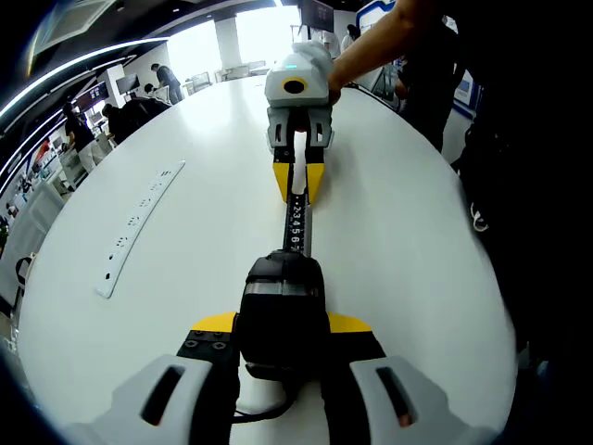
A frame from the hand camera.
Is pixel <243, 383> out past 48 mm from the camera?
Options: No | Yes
Yes
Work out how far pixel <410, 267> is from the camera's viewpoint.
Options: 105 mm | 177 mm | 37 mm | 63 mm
177 mm
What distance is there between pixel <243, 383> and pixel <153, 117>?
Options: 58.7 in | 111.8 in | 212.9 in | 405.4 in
58.7 in
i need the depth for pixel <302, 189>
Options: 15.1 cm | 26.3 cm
26.3 cm
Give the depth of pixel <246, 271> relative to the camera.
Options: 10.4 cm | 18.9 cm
18.9 cm
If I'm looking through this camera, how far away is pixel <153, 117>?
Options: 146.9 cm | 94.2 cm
94.2 cm
